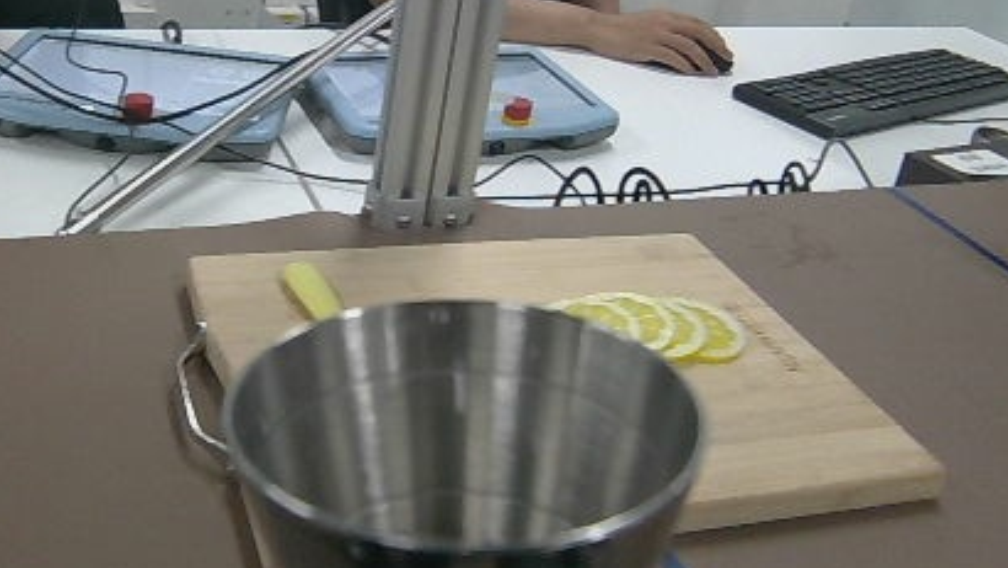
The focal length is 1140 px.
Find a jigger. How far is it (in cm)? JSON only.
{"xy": [465, 470], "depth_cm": 14.8}
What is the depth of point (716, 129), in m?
1.256
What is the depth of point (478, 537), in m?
0.149
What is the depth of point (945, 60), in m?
1.543
